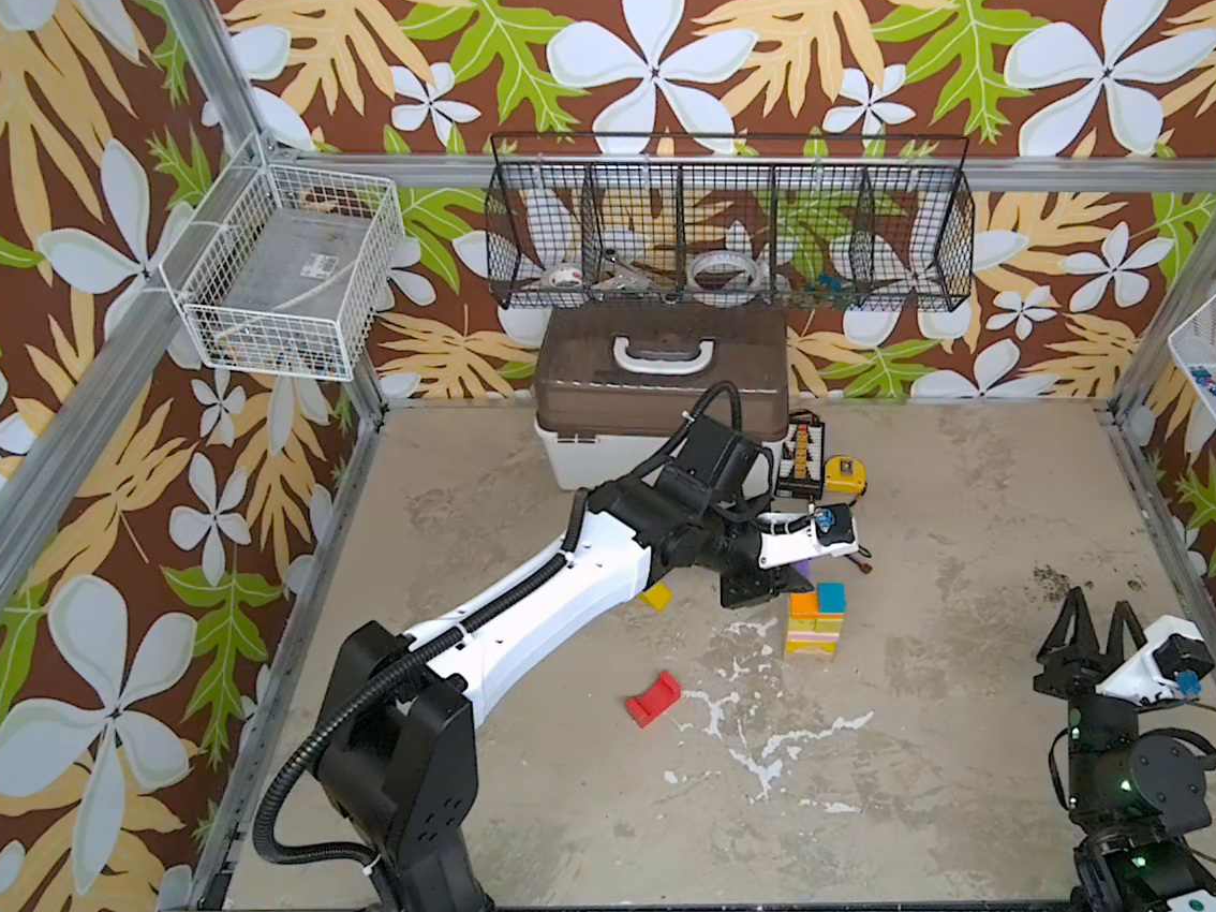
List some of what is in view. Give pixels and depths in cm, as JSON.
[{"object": "red arch wood block", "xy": [646, 709], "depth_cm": 89.8}, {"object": "aluminium frame post", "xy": [1144, 366], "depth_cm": 119.4}]
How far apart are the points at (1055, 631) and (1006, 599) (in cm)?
27.7
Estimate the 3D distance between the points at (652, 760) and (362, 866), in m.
0.413
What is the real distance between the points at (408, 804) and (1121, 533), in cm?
98.1
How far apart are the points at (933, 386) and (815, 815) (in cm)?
69.1
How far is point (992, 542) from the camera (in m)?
1.074
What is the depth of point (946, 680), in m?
0.944
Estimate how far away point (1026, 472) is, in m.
1.155
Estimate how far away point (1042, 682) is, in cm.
72.1
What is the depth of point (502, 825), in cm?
84.1
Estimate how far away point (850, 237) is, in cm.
100.4
